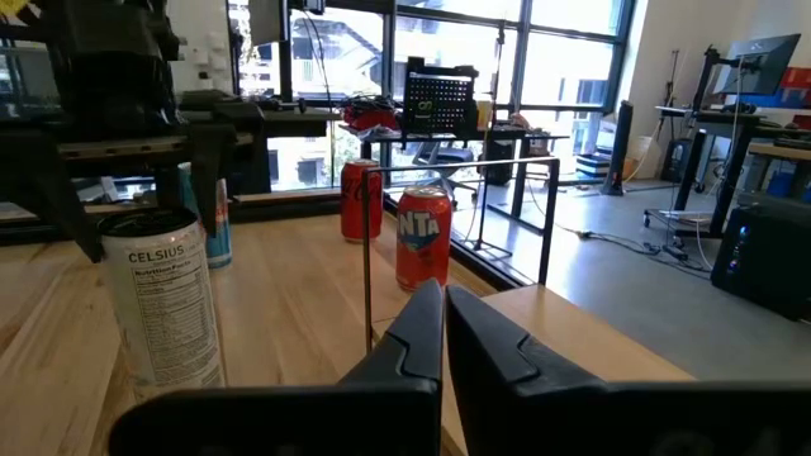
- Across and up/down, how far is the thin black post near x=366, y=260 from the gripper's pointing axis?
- 4.9cm left, then 8.6cm down
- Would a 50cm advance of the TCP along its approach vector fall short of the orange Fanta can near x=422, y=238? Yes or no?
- No
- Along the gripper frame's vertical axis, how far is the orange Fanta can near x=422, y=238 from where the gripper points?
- 12.3cm down
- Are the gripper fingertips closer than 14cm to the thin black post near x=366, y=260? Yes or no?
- No
